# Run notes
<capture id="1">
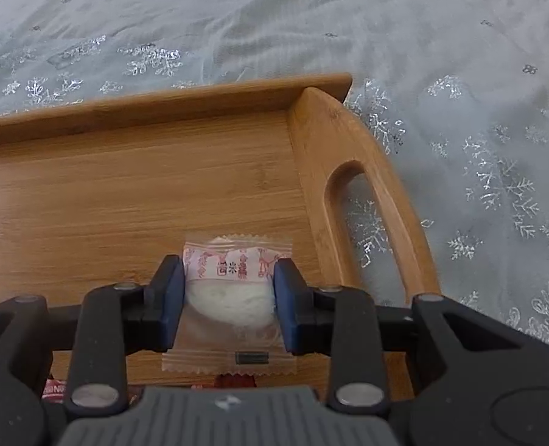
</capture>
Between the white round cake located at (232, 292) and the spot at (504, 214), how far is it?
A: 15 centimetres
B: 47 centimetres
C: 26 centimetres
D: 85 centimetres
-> A
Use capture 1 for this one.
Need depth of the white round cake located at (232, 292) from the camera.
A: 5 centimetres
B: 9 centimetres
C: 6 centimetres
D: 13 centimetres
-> D
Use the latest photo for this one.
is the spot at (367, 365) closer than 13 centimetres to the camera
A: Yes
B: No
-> A
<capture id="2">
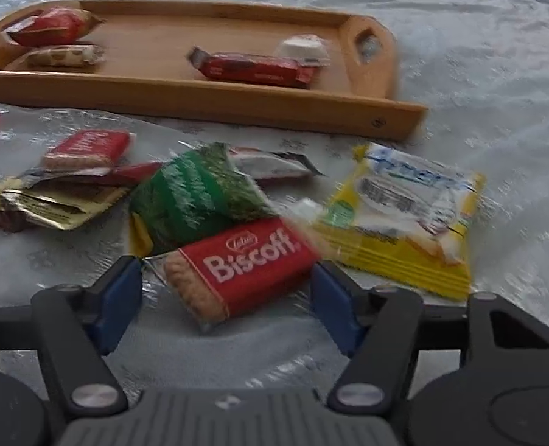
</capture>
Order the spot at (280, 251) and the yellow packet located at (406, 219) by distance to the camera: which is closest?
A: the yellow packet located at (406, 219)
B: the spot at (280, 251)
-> B
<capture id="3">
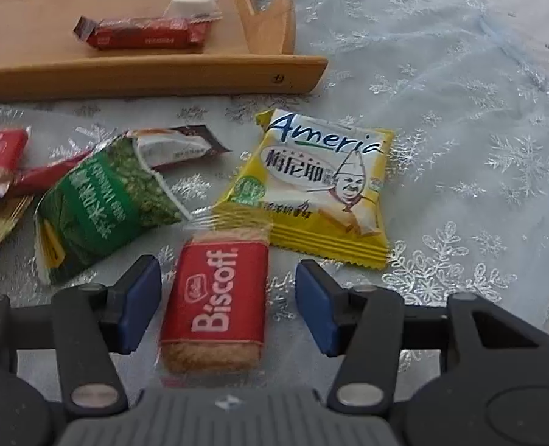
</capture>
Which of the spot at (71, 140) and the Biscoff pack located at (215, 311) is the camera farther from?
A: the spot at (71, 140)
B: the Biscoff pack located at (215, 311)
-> A
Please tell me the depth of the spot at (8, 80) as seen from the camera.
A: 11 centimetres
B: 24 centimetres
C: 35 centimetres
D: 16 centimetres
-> B
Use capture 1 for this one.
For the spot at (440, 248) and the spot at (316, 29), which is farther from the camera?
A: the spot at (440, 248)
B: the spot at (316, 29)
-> B
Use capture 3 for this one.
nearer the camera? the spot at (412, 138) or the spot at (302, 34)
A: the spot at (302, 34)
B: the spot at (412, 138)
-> B
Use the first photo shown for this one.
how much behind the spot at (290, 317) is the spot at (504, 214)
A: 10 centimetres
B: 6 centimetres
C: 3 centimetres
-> A
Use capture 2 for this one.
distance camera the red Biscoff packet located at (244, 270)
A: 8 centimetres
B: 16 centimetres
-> B
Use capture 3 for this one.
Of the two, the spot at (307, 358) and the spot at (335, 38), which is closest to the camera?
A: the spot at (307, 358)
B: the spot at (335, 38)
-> A
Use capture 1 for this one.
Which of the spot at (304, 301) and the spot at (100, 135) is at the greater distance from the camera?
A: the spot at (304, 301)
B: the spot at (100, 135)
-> B
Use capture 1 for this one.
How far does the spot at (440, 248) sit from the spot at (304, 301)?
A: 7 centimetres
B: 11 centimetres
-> B
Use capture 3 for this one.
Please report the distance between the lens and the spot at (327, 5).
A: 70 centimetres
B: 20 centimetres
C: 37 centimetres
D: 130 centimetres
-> C
